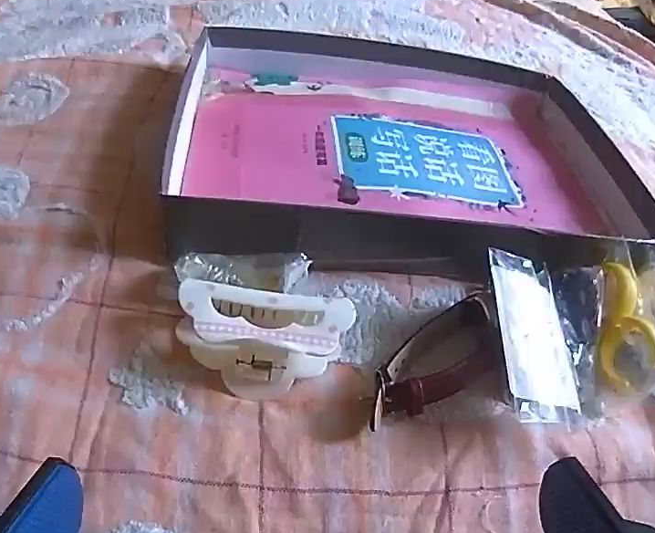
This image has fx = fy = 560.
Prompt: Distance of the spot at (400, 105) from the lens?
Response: ~16.8 in

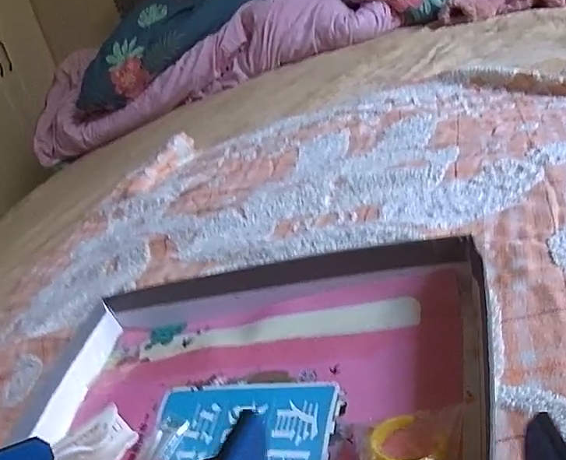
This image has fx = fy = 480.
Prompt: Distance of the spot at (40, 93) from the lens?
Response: ~101.8 in

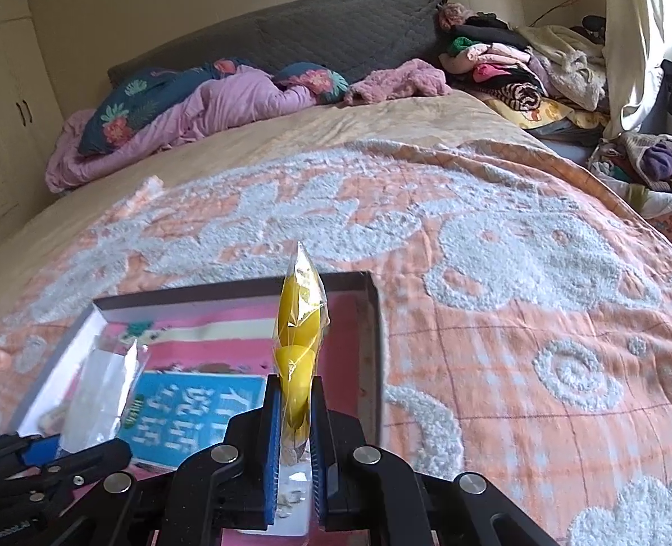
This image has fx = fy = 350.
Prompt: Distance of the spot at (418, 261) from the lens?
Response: ~13.4 in

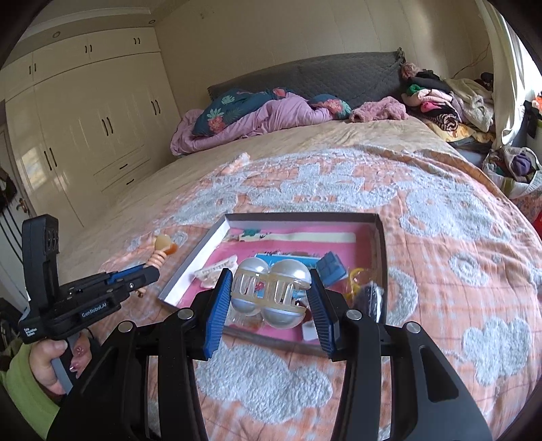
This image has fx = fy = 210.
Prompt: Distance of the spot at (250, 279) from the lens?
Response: ~4.2 in

